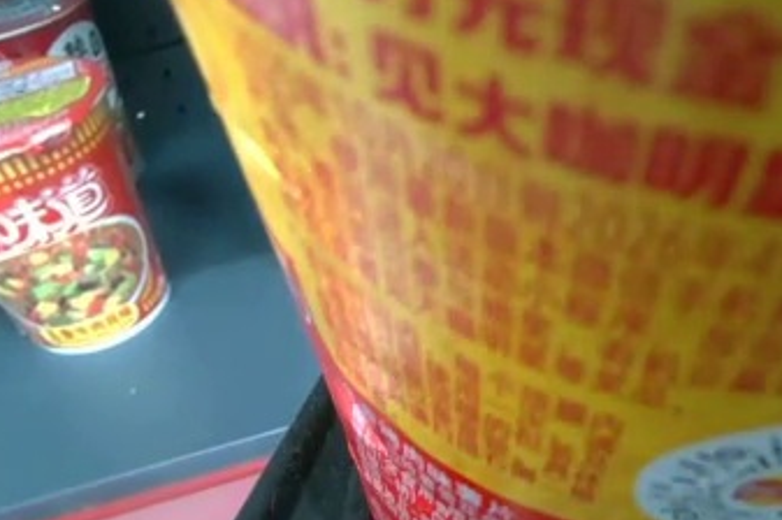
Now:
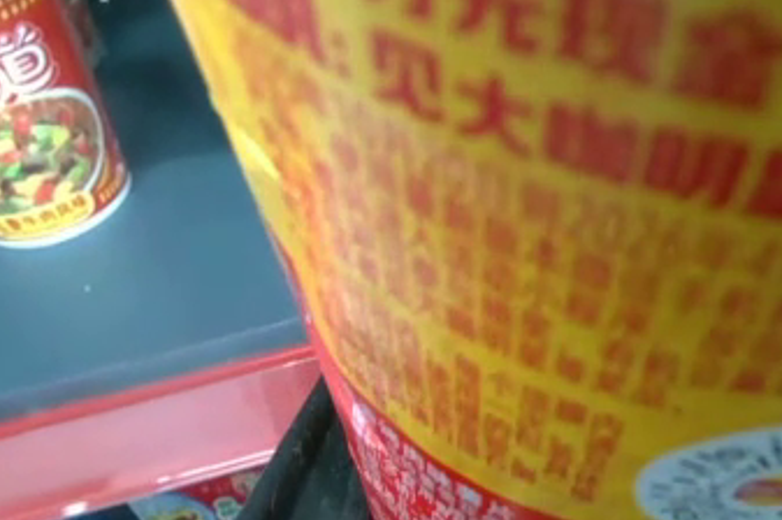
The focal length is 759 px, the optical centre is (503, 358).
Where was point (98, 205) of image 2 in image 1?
[142, 313]
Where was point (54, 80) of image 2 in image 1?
[109, 209]
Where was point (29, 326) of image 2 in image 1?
[81, 427]
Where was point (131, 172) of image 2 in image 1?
[170, 282]
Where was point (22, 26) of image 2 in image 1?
[84, 168]
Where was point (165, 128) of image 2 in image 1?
[202, 240]
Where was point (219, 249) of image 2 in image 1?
[251, 352]
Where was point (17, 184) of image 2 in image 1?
[73, 300]
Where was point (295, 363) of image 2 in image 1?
hidden
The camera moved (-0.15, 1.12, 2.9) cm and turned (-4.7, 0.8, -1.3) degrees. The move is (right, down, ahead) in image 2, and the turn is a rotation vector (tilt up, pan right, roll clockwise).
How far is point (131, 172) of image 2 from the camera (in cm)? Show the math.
In image 1: (170, 282)
Lens distortion: small
Corrected for the turn = (170, 282) rotated by (4.7, -0.8, 1.3) degrees = (156, 210)
Shift in y = 210 - 172 = 38 px
Pixels from centre = 210 - 358 = -148 px
Depth = (focal length * move down - pixels from centre * move ahead) / shift = (759 * 1.12 - (-148) * 2.9) / 38 = (850.08 - (-429.2)) / 38 = 1279.28 / 38 = 33.7 cm
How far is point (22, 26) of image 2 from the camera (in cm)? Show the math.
In image 1: (84, 168)
Lens distortion: small
Corrected for the turn = (84, 168) rotated by (4.7, -0.8, 1.3) degrees = (65, 88)
Shift in y = 88 - 26 = 62 px
Pixels from centre = 88 - 358 = -270 px
Depth = (focal length * move down - pixels from centre * move ahead) / shift = (759 * 1.12 - (-270) * 2.9) / 62 = (850.08 - (-783)) / 62 = 1633.08 / 62 = 26.3 cm
